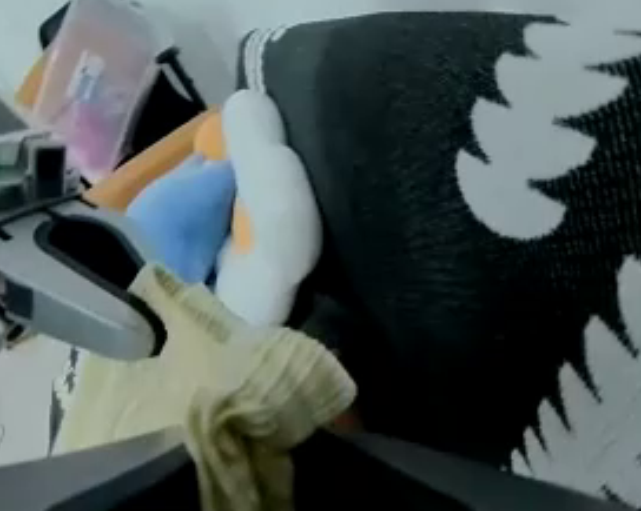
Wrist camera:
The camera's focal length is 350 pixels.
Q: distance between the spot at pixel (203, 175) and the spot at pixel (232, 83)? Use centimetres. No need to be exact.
116
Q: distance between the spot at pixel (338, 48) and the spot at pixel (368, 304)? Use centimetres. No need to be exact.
21
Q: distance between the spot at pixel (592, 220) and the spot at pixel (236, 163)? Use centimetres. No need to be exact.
38
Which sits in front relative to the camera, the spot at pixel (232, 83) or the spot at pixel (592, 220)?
spot at pixel (592, 220)
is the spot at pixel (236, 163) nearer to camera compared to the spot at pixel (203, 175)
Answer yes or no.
yes
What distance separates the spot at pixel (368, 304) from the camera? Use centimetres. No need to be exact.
30
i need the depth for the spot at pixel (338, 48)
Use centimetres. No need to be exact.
23
